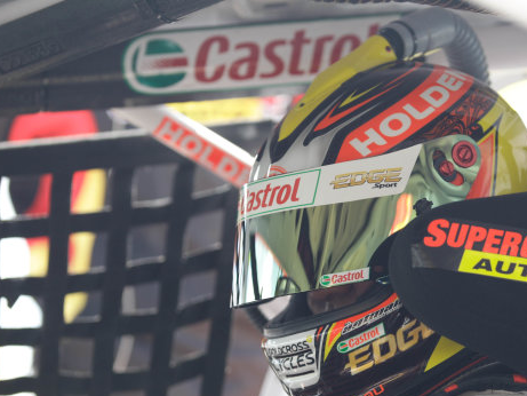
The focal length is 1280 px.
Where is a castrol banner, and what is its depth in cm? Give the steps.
Pixel: (241, 54)
Opposite edges: (125, 70), (397, 17)
Size in pixels = √((397 - 125)² + (70 - 17)²) = 277 px
Real size ≈ 29.1 cm
Depth = focal length · real size / size in pixels = 1280 · 29.1 / 277 = 134.5 cm
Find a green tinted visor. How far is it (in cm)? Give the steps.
Pixel: (319, 224)
Opposite edges: (234, 275), (420, 149)
Size in pixels = √((420 - 234)² + (275 - 149)²) = 225 px
Real size ≈ 19.6 cm
Depth = focal length · real size / size in pixels = 1280 · 19.6 / 225 = 111.5 cm
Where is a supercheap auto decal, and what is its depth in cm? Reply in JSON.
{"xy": [517, 255], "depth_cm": 98.6}
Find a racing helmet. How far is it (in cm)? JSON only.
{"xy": [352, 226], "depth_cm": 111.1}
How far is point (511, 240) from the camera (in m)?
0.986
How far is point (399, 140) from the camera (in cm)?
114.2
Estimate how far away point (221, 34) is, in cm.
133.4
